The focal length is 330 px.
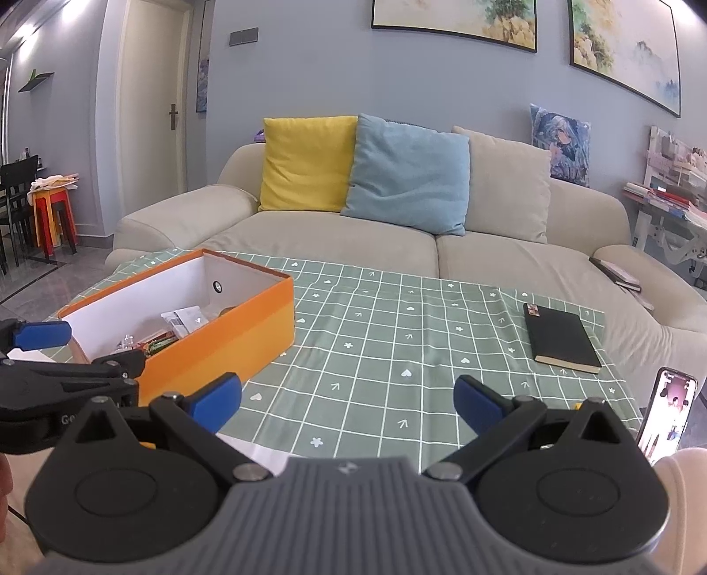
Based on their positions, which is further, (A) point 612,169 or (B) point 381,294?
(A) point 612,169

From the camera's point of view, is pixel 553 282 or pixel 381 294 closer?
pixel 381 294

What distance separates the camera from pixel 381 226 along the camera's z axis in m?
1.084

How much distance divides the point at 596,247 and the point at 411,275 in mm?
1012

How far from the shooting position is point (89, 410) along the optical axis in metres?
0.065

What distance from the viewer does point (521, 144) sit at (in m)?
1.110

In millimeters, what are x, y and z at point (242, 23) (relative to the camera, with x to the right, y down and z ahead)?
(-562, -1464, 1239)

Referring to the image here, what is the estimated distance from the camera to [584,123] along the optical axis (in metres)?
1.084

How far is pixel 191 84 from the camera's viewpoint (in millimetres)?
2321

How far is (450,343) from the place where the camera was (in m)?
0.543

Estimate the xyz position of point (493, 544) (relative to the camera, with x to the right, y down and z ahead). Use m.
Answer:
(0.022, 0.037, 0.036)

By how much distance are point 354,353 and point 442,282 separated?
34.9 cm

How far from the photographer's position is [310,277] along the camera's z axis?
74.6cm

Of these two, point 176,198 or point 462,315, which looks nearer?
point 462,315

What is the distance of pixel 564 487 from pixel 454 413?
0.387m

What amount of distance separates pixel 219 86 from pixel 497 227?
154.9 centimetres

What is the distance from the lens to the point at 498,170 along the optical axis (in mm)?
1093

